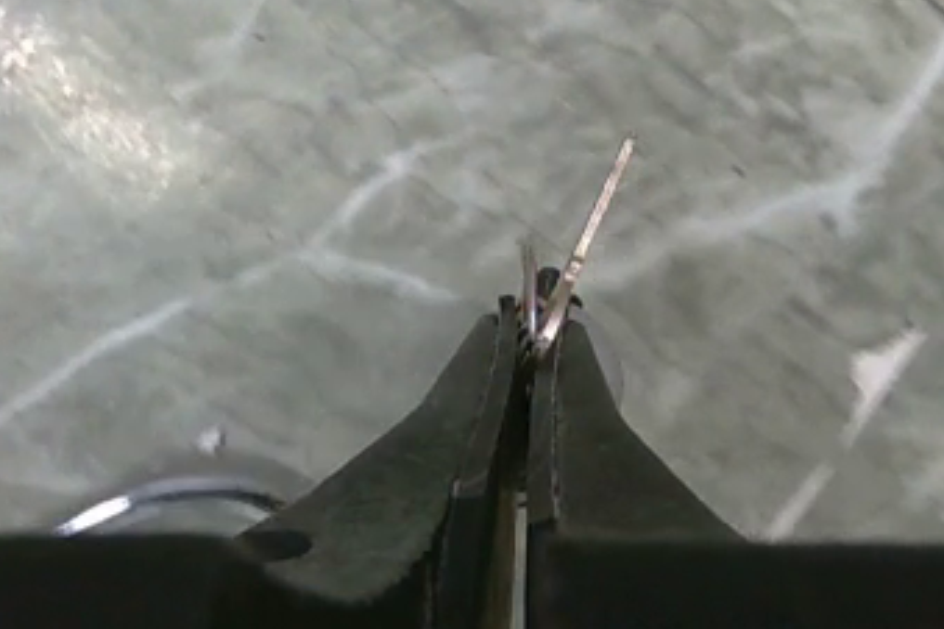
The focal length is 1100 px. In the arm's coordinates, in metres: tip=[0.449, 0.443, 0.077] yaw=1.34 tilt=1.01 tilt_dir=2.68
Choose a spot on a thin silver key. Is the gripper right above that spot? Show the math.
Thin silver key: pixel (594, 212)
Going straight down, the gripper lands at: (440, 331)
Gap right in the picture ≈ 0.029 m
Gap up in the picture ≈ 0.023 m
Picture right, in the arm's axes = (cos(yaw), sin(yaw)) = (cos(1.34), sin(1.34)) = (0.229, 0.973)
Picture up, in the arm's axes = (-sin(yaw), cos(yaw)) = (-0.973, 0.229)
Move = gap right × picture right + gap up × picture up = 0.029 × (0.229, 0.973) + 0.023 × (-0.973, 0.229) = (-0.016, 0.033) m
Goal = tip + move = (0.449, 0.443) + (-0.016, 0.033) = (0.433, 0.476) m
Distance to move = √((-0.016)² + 0.033²) = 0.037 m
Lined up (within 0.02 m)? 0.037 ≥ 0.02, so no
